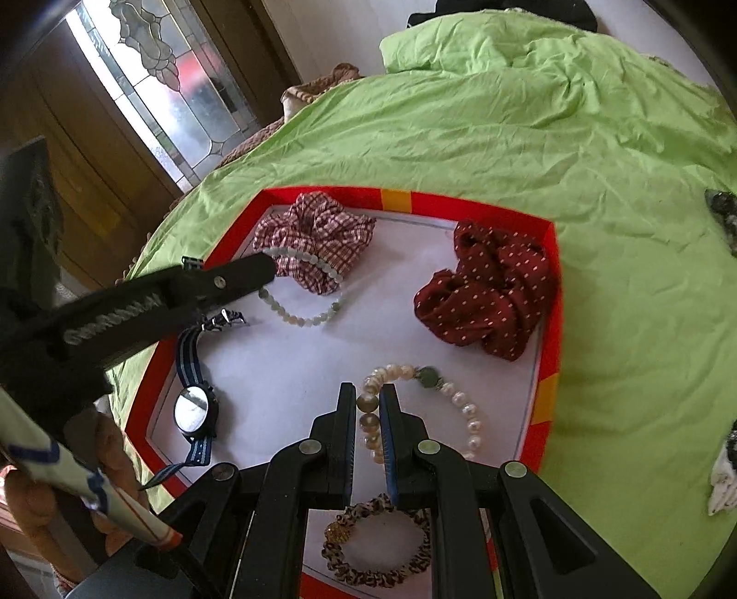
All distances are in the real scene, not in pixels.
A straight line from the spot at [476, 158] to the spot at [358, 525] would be 33.1 centimetres long.
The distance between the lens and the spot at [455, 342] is 15.1 centimetres.
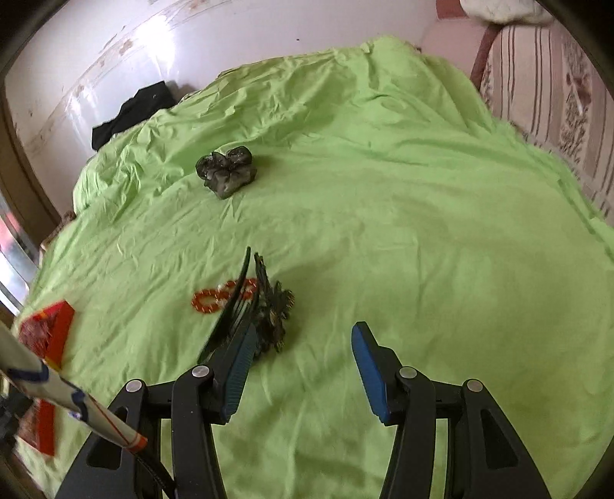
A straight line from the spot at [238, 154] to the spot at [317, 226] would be 18.9 centimetres long.
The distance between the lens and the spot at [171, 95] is 48.6 centimetres.
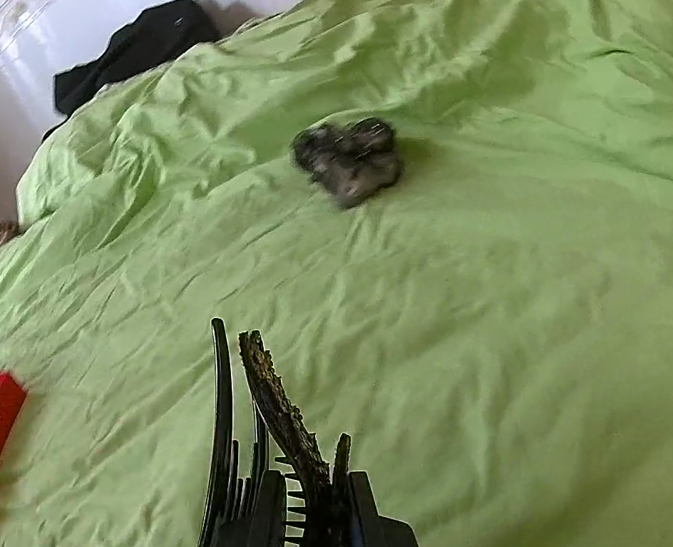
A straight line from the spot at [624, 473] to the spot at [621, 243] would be 15.7 centimetres long.
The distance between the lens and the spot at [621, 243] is 23.7 centimetres.
